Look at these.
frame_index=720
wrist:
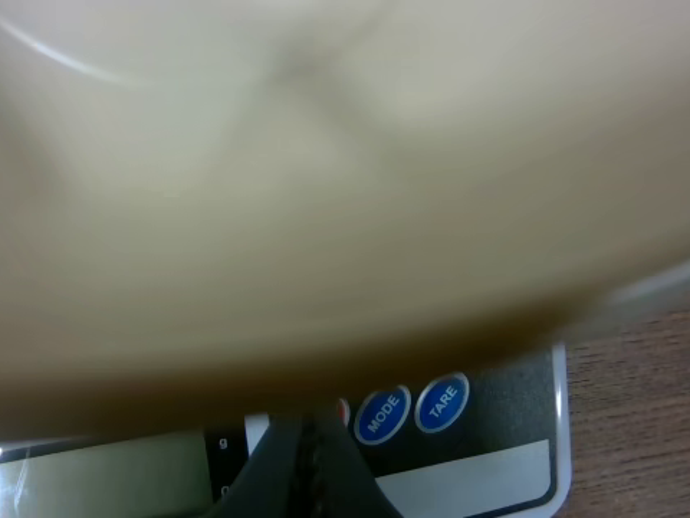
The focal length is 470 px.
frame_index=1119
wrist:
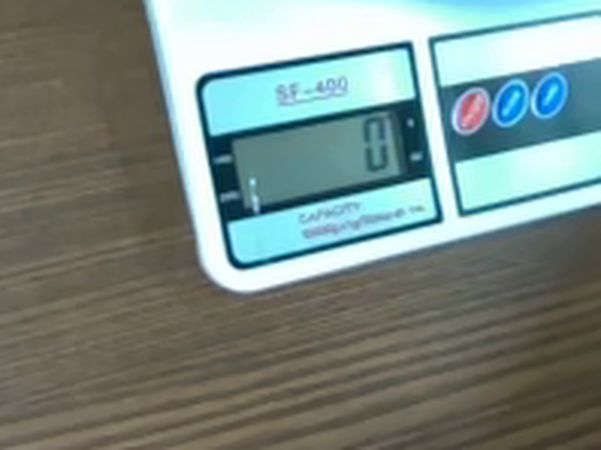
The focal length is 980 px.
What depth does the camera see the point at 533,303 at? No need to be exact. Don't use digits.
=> thirty-two centimetres
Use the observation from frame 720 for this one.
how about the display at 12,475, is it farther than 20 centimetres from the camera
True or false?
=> false
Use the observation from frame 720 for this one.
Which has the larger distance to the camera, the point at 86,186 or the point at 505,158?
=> the point at 505,158
